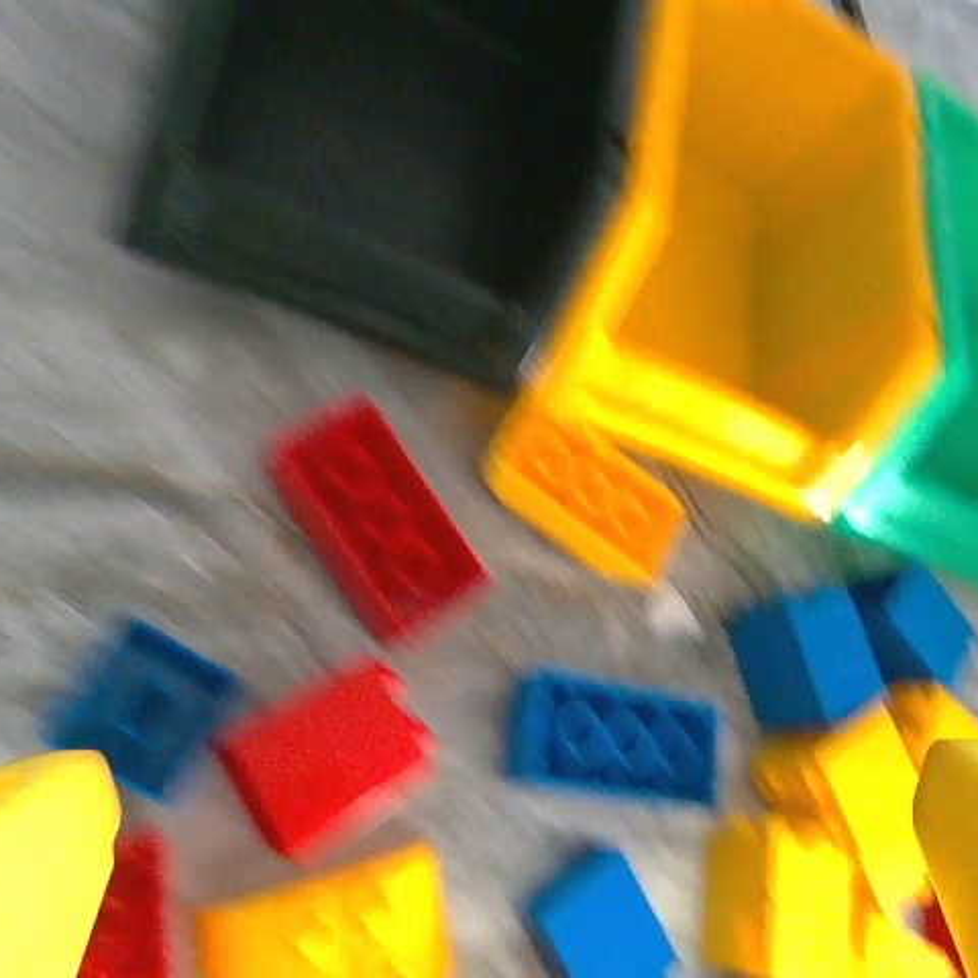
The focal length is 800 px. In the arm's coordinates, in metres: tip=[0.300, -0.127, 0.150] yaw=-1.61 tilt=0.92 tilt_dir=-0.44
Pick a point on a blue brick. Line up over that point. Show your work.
Blue brick: at (614, 732)
Where the gripper would land: (301, 796)
Error right in the image ≈ 0.093 m
Error up in the image ≈ 0.019 m
Image right, in the arm's axes = (cos(yaw), sin(yaw)) = (cos(-1.61), sin(-1.61)) = (-0.039, -0.999)
Image up, in the arm's axes = (-sin(yaw), cos(yaw)) = (0.999, -0.039)
Move = error right * image right + error up * image up = 0.093 * (-0.039, -0.999) + 0.019 * (0.999, -0.039) = (0.015, -0.094) m
Goal = tip + move = (0.300, -0.127) + (0.015, -0.094) = (0.315, -0.221) m
Distance to move = sqrt(0.015^2 + (-0.094)^2) = 0.095 m
Lined up already (within 0.02 m)? 0.095 >= 0.02, so no
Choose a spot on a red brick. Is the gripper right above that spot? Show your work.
Red brick: at (324, 754)
Where the gripper would land: (301, 796)
Error right in the image ≈ 0.005 m
Error up in the image ≈ 0.009 m
Image right, in the arm's axes = (cos(yaw), sin(yaw)) = (cos(-1.61), sin(-1.61)) = (-0.039, -0.999)
Image up, in the arm's axes = (-sin(yaw), cos(yaw)) = (0.999, -0.039)
Move = error right * image right + error up * image up = 0.005 * (-0.039, -0.999) + 0.009 * (0.999, -0.039) = (0.009, -0.005) m
Goal = tip + move = (0.300, -0.127) + (0.009, -0.005) = (0.309, -0.132) m
Distance to move = sqrt(0.009^2 + (-0.005)^2) = 0.010 m
Lined up (within 0.02 m)? 0.010 < 0.02, so yes
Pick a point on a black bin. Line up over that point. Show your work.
Black bin: at (390, 141)
Where the gripper would land: (301, 796)
Error right in the image ≈ 0.015 m
Error up in the image ≈ 0.218 m
Image right, in the arm's axes = (cos(yaw), sin(yaw)) = (cos(-1.61), sin(-1.61)) = (-0.039, -0.999)
Image up, in the arm's axes = (-sin(yaw), cos(yaw)) = (0.999, -0.039)
Move = error right * image right + error up * image up = 0.015 * (-0.039, -0.999) + 0.218 * (0.999, -0.039) = (0.217, -0.023) m
Goal = tip + move = (0.300, -0.127) + (0.217, -0.023) = (0.517, -0.150) m
Distance to move = sqrt(0.217^2 + (-0.023)^2) = 0.218 m
Lined up already (within 0.02 m)? 0.218 >= 0.02, so no
